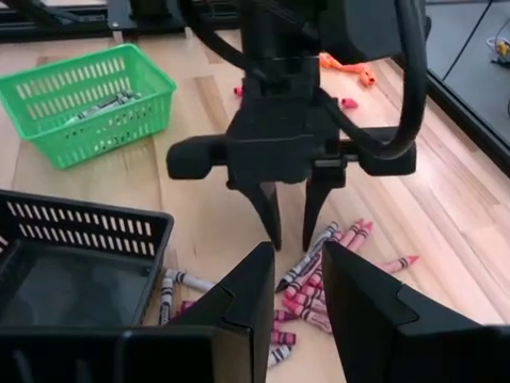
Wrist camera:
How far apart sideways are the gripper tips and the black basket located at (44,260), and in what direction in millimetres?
199 mm to the left.

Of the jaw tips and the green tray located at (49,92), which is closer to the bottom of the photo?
The jaw tips.

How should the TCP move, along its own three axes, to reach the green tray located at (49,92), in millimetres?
259 mm to the left, then 29 mm up, then 304 mm forward.

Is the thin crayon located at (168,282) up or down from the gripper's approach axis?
Down.

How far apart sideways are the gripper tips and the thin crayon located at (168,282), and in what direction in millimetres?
93 mm to the left.

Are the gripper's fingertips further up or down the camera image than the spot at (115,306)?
Up.

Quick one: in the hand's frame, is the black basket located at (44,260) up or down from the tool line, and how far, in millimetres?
96 mm down.

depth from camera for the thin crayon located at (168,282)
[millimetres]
278 mm.

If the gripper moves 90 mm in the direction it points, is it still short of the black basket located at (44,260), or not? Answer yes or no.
Yes.

